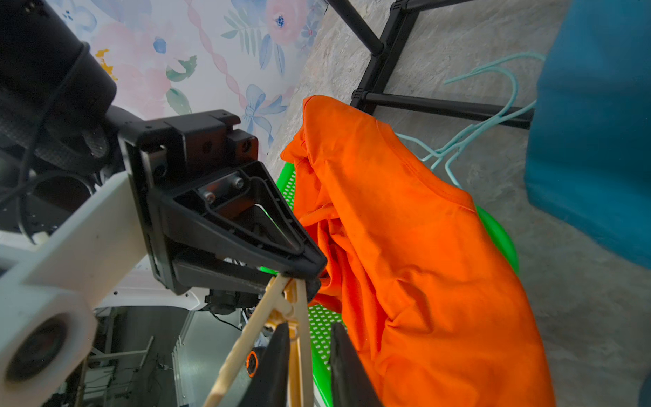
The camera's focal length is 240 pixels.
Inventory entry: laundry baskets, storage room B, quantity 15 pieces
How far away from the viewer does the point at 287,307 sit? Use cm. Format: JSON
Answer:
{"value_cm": 10.6}
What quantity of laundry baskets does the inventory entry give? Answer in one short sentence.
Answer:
The entry gives a quantity of 15 pieces.
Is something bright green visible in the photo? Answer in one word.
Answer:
Yes
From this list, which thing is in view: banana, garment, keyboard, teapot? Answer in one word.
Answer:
Garment
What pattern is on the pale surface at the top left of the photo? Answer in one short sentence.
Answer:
It has a pattern of flowers and leaves.
